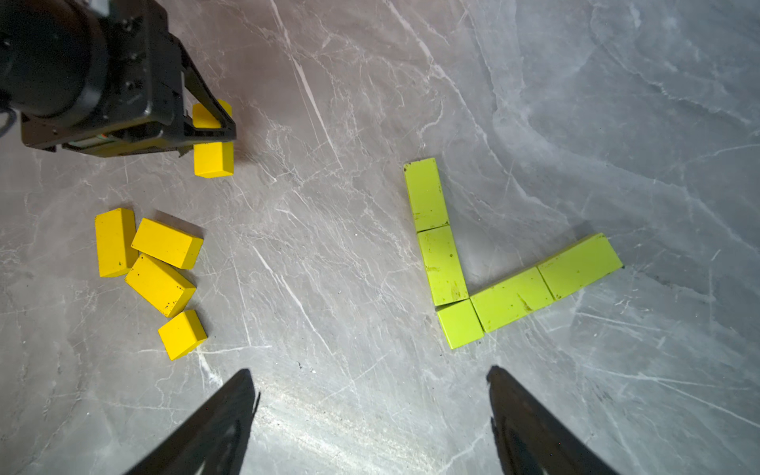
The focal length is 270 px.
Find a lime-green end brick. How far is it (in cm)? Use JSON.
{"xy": [589, 259], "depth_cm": 22.0}
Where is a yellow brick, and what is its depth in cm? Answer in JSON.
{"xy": [114, 223], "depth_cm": 27.0}
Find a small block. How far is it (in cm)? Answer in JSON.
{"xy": [183, 333], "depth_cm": 24.5}
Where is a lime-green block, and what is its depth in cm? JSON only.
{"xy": [420, 172], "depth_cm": 24.6}
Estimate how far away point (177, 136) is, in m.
0.172
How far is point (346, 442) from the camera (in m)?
0.232
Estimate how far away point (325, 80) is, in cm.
28.9
